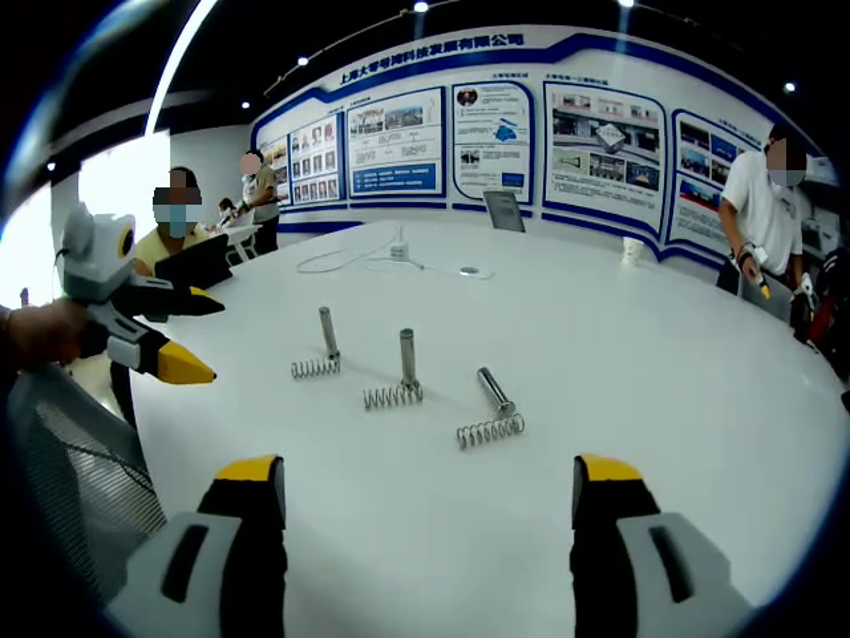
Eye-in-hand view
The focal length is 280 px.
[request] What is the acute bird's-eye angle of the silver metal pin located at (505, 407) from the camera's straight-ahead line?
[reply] ~13°
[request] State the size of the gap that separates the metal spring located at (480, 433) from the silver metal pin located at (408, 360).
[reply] ~65 millimeters
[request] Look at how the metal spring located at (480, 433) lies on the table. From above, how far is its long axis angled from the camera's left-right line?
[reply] ~14°
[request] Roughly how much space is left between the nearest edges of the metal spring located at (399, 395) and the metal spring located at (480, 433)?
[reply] ~48 millimeters
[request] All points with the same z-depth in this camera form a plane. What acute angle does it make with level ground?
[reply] ~62°
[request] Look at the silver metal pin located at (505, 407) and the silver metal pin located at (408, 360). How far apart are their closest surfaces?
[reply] ~55 millimeters
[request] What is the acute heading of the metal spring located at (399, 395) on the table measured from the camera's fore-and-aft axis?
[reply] ~79°
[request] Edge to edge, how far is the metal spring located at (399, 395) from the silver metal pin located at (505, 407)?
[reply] ~54 millimeters
